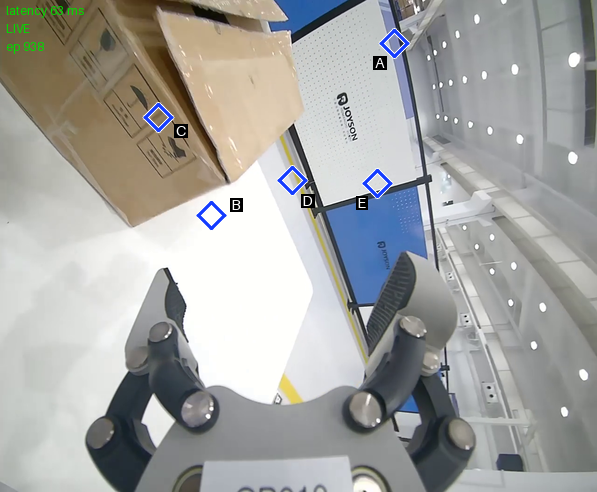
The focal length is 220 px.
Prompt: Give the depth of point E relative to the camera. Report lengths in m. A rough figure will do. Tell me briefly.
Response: The camera is 2.3m from point E.

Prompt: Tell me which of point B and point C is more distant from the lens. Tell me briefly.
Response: Point B, by depth.

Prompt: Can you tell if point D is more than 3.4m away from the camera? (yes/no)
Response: No.

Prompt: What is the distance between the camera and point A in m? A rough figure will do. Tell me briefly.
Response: Roughly 1.6m.

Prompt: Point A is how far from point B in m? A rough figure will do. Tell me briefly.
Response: It comes to 2.2m.

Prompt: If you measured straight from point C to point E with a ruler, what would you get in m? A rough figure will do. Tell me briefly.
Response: Roughly 2.4m in a straight line.

